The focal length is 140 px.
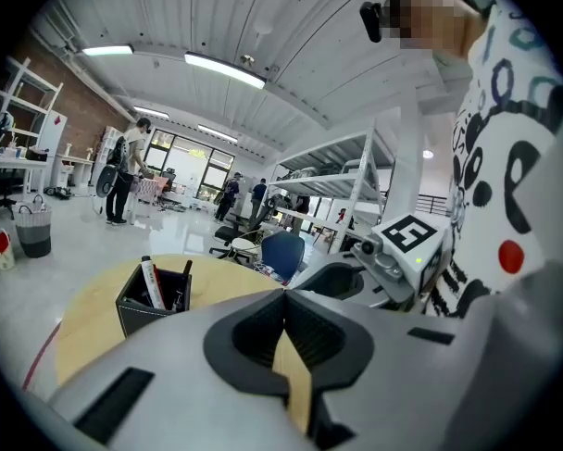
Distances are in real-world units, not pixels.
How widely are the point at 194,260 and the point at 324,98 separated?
107.92 inches

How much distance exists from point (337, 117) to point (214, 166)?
443.5cm

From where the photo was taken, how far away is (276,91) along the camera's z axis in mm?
1720

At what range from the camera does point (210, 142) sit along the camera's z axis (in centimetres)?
423.9

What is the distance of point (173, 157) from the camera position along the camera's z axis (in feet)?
13.012

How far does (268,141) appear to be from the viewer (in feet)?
12.369

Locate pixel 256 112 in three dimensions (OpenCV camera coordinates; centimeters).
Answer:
(-56.9, -260.0, 264.2)

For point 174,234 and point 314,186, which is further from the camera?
point 174,234

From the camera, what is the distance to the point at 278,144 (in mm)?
3899

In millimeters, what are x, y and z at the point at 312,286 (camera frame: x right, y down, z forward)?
(40, 79, 171)

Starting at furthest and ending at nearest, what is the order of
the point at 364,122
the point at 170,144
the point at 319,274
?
the point at 170,144 > the point at 364,122 > the point at 319,274

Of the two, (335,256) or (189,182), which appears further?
(189,182)

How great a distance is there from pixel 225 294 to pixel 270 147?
4362mm

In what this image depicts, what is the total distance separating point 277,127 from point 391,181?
3.051 metres

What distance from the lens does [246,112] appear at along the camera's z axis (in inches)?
106.86

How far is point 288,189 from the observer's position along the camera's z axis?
247.6 centimetres

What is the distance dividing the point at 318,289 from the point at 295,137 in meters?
3.978

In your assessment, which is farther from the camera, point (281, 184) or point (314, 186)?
point (281, 184)

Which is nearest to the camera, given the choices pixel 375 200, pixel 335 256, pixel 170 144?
pixel 335 256

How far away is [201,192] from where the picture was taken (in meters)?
4.689

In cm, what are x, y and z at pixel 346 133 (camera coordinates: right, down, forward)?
(107.8, -150.4, 191.4)

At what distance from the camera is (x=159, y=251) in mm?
1610

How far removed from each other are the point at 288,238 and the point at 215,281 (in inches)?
38.51
